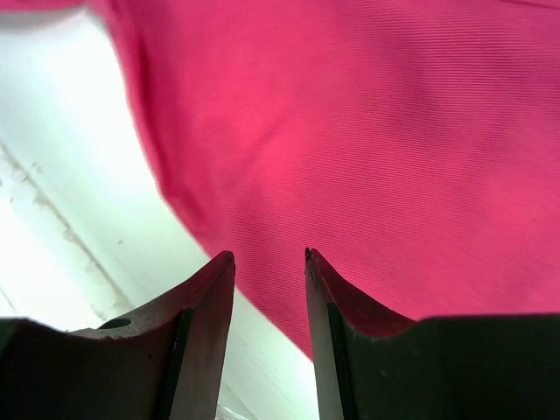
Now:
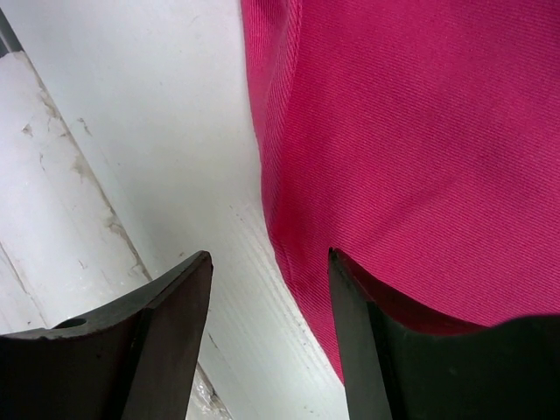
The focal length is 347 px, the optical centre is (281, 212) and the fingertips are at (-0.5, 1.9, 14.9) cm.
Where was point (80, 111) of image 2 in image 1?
[33, 156]
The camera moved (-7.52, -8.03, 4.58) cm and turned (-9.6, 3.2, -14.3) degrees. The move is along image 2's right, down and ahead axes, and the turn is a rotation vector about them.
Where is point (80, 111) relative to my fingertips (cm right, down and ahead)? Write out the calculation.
Match in image 1: (33, 156)
Lens distortion: small
Corrected for the turn = (33, 156) rotated by (9.6, -3.2, 14.3) degrees = (18, 21)
Parallax in y = 21 - 111 = -90 px
Pixels from centre = 21 - 212 = -191 px
Depth = (focal length * move down - pixels from centre * move ahead) / parallax = (347 * (-8.03) - (-191) * 4.58) / (-90) = (-2786.41 - (-874.78)) / (-90) = -1911.63 / (-90) = 21.2 cm
Right of the camera ≈ -12.4 cm
Down from the camera ≈ -6.3 cm
From the fingertips = (right, down, depth) - fingertips = (-12.4, -6.3, 21.2) - (-0.5, 1.9, 14.9) = (-11.9, -8.2, 6.3) cm
If I closed now, would that point be between the fingertips? no
